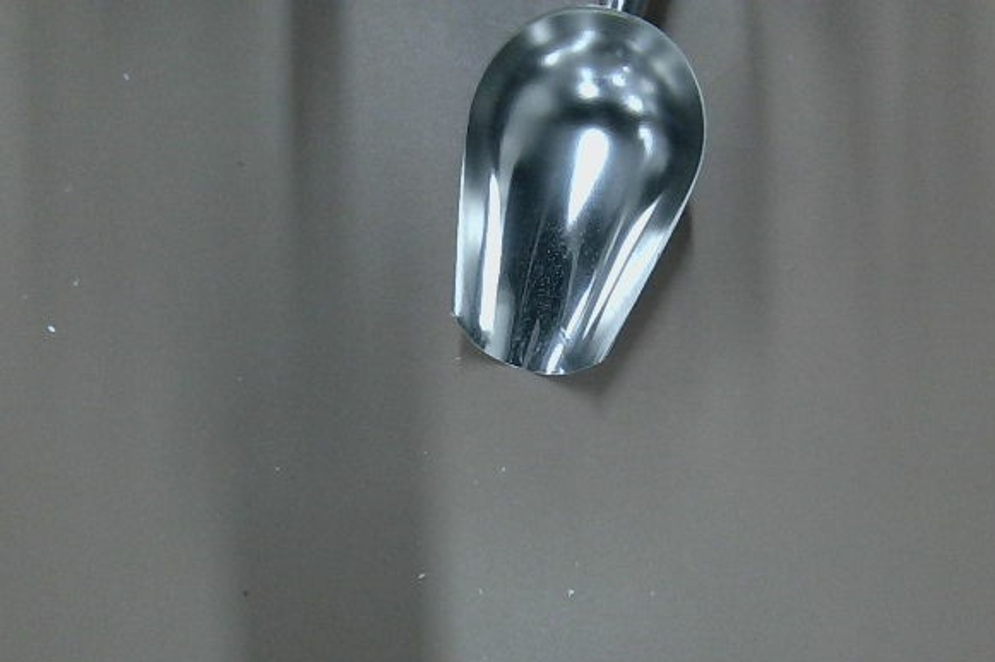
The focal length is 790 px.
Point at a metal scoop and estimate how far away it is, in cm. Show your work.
Position in the image: (584, 146)
Edge pixels: (463, 169), (685, 201)
Apparent size = √((685 − 463)² + (201 − 169)²) = 224 px
Real size ≈ 9.3 cm
Distance = focal length × real size ÷ apparent size = 790 × 9.3 ÷ 224 = 32.8 cm
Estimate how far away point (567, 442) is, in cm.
35.4
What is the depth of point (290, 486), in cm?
35.4
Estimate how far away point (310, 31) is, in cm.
35.4
